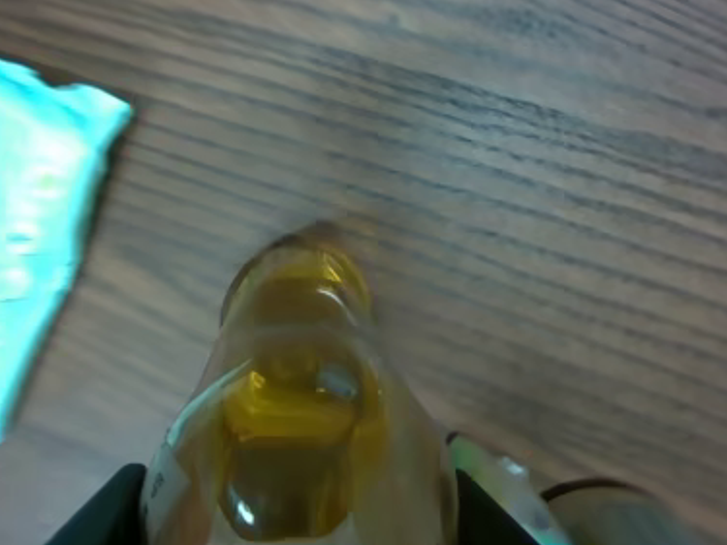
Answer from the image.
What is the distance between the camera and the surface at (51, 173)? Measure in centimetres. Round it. 18 cm
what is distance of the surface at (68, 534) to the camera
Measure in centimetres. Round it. 7 cm
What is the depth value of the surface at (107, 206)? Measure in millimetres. 203 mm
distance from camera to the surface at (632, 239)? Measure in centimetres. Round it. 20 cm
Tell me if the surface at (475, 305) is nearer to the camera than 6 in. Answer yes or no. No
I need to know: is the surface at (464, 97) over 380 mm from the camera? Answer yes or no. No
